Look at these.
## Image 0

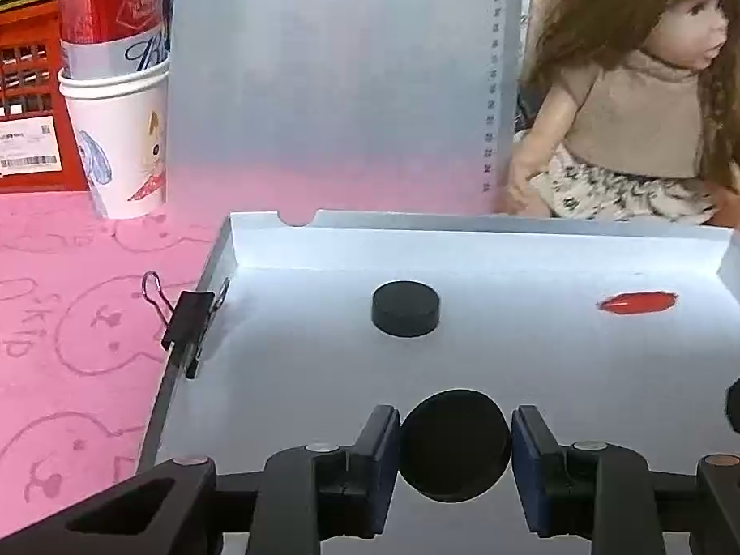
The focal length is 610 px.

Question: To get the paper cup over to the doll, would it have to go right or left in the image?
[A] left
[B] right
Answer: [B] right

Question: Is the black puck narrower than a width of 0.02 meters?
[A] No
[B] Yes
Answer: [A] No

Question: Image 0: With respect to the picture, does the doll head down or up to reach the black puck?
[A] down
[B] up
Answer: [A] down

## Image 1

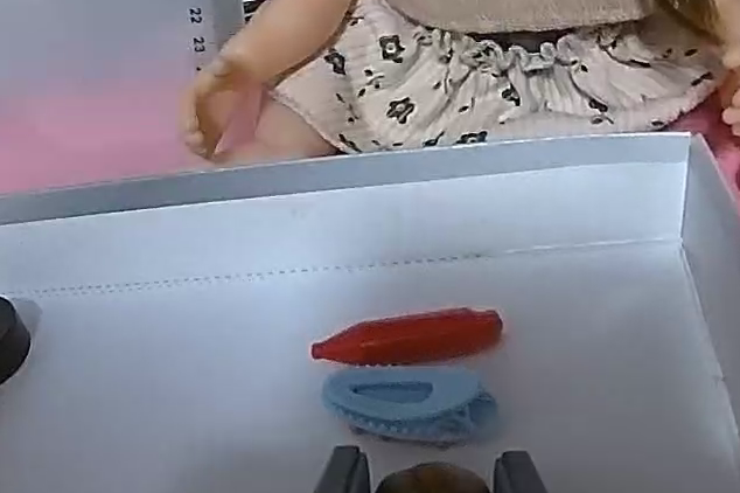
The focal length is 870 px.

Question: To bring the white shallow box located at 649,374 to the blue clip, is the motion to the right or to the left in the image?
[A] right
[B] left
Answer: [B] left

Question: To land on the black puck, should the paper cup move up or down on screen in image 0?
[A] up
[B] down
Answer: [B] down

